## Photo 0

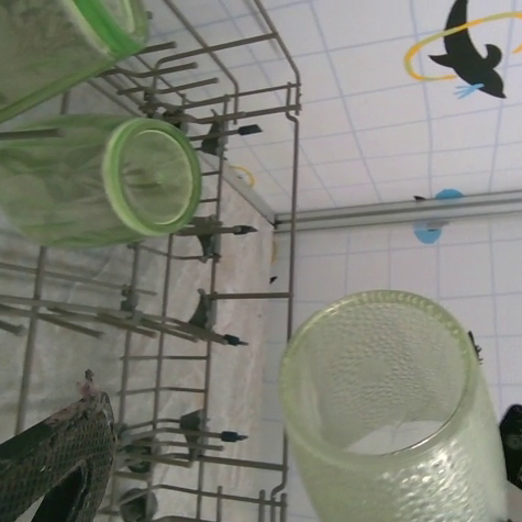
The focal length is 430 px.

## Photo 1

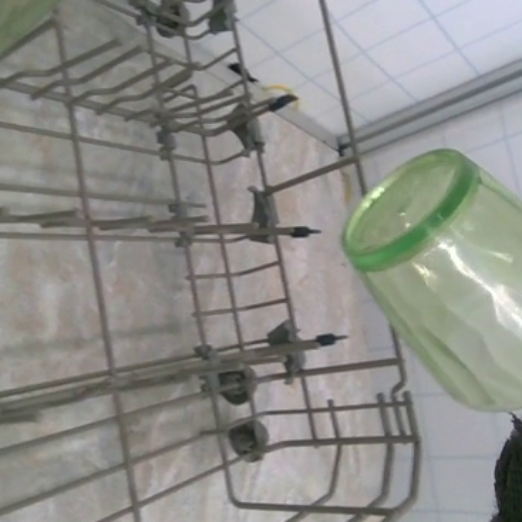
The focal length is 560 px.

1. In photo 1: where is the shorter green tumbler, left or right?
right
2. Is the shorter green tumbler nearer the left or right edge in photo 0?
left
